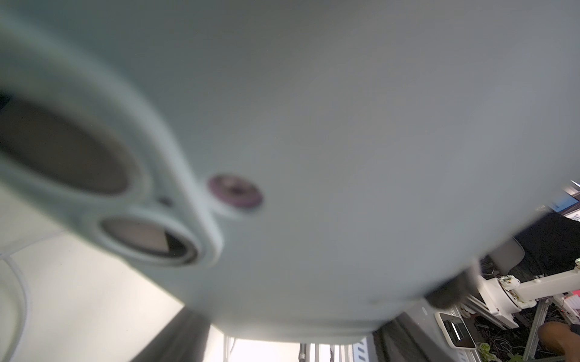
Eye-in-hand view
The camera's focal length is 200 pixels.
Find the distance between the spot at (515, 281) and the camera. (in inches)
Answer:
30.3 inches
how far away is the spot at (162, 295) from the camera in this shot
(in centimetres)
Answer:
24.3 centimetres
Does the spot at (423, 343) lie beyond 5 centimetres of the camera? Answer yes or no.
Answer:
yes
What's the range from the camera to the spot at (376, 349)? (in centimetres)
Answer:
8.6 centimetres
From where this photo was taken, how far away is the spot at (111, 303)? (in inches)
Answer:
8.5 inches
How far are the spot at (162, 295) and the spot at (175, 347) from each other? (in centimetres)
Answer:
22.6 centimetres
